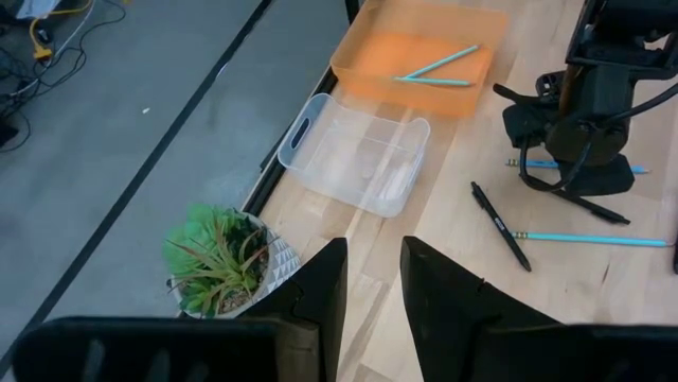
> L/R offset to the black pen at (479, 194) from the tips, in cm?
Right by 18.8 cm
> Give me the range from the camera to the black pen at (479, 194). Report lengths in cm.
49.7 cm
